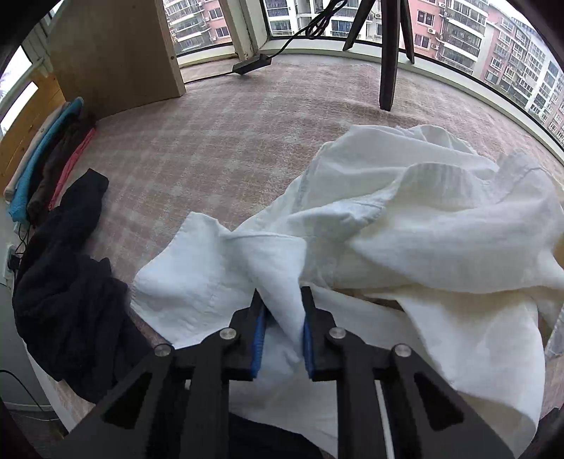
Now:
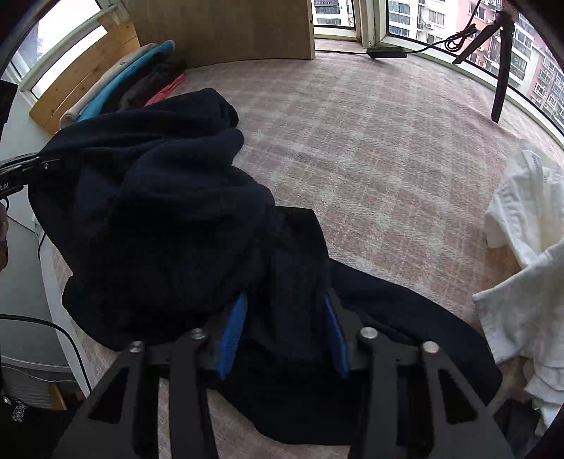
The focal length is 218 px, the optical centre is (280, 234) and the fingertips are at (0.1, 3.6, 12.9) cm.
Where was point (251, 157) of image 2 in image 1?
[108, 229]
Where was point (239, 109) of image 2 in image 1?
[112, 176]
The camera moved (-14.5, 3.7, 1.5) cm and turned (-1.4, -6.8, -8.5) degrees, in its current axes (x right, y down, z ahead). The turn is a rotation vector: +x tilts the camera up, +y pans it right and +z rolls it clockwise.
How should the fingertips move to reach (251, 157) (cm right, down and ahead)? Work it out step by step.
In image 1: (108, 229)
Lens distortion: too large to triangulate
Depth ~ 20.3 cm
Right of the camera ~ -2.8 cm
Down from the camera ~ -7.6 cm
Offset = (right, down, depth) - fingertips = (-2.8, -7.6, 20.3) - (0.1, 3.6, 12.9) = (-2.9, -11.2, 7.4) cm
Would closing now pinch that exact spot? no
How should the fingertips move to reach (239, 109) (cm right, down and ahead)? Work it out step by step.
In image 1: (112, 176)
Lens distortion: too large to triangulate
Depth ~ 24.5 cm
Right of the camera ~ -5.3 cm
Down from the camera ~ -16.2 cm
Offset = (right, down, depth) - fingertips = (-5.3, -16.2, 24.5) - (0.1, 3.6, 12.9) = (-5.4, -19.8, 11.6) cm
Would closing now pinch that exact spot? no
